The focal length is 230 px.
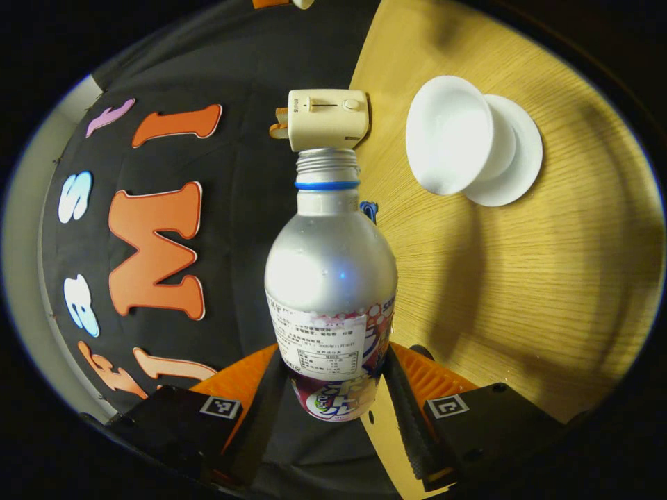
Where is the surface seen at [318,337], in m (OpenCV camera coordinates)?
(-0.006, 0.040, 0.084)

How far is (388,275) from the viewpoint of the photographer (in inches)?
3.50

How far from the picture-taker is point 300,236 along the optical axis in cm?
8.8

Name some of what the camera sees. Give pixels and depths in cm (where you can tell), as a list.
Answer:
- silver metal water bottle (331, 278)
- white teacup (448, 135)
- pale wooden desk (514, 278): 11.6 cm

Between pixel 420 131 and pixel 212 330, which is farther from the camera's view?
pixel 212 330

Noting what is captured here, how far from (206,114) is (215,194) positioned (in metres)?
0.254

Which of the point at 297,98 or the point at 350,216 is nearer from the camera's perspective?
the point at 350,216

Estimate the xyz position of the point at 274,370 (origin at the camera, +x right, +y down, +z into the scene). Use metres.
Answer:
(-0.032, 0.074, 0.102)

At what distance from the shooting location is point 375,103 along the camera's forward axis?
332 mm

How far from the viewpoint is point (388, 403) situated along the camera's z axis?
32.5cm

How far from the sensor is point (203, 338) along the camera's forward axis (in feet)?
1.434

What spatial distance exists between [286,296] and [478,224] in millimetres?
161

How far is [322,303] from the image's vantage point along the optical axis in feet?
0.261

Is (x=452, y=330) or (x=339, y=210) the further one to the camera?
(x=452, y=330)

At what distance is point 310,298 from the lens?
0.264 feet

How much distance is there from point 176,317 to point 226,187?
388 mm

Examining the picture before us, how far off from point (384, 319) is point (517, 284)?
4.23 inches

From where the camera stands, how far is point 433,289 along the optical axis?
0.726 feet
